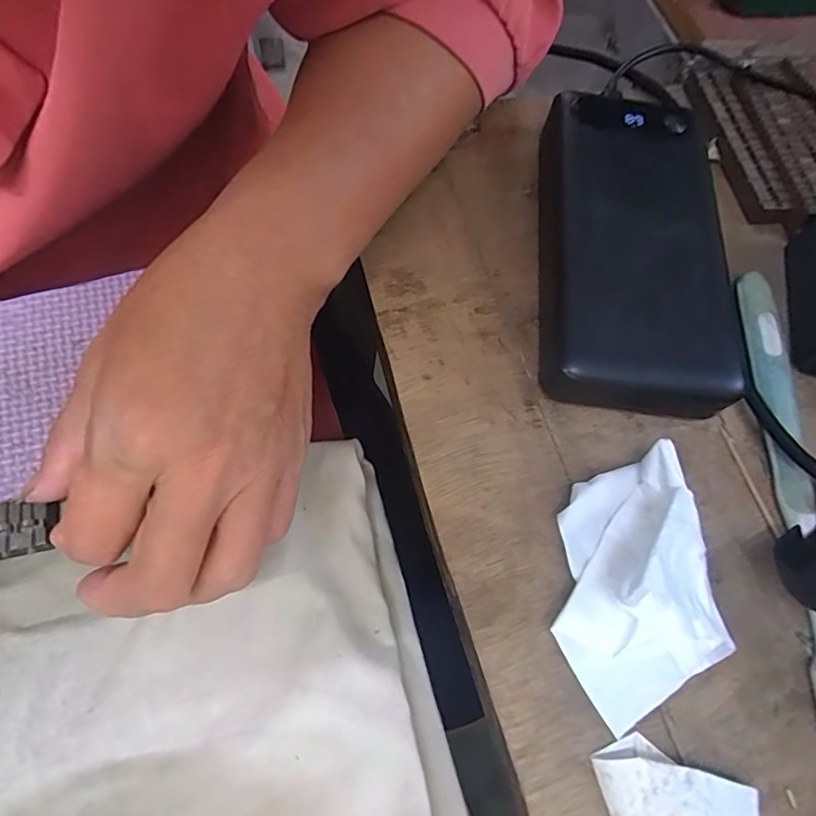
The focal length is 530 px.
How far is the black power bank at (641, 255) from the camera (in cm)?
22.7
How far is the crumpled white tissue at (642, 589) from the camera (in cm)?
17.0
